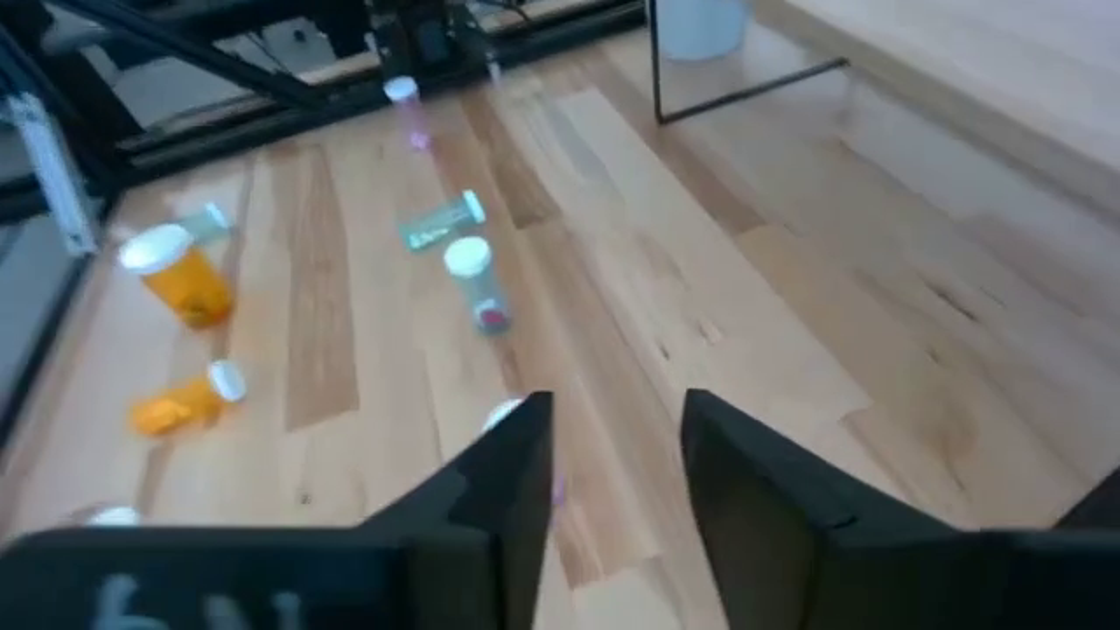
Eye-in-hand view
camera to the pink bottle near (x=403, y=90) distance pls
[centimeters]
Around 50.5 centimeters
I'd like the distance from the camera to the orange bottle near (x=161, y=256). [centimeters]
Around 37.6 centimeters
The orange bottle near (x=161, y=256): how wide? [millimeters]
Around 41 millimeters
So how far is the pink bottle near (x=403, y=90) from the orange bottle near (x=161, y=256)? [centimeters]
Around 24.4 centimeters
